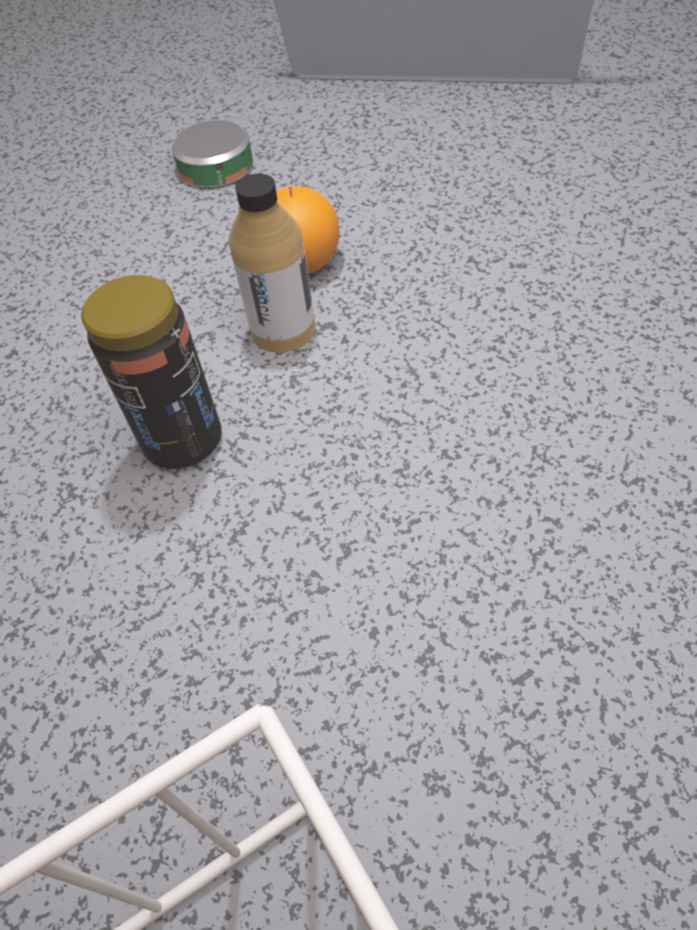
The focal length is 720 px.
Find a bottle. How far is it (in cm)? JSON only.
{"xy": [270, 267], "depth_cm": 56.0}
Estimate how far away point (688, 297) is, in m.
0.637
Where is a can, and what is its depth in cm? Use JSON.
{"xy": [212, 153], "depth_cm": 76.8}
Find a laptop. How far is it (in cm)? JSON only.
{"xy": [436, 39], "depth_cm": 83.4}
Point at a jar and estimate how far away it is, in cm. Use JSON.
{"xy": [152, 370], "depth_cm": 47.4}
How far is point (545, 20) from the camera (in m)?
0.789
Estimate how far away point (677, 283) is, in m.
0.648
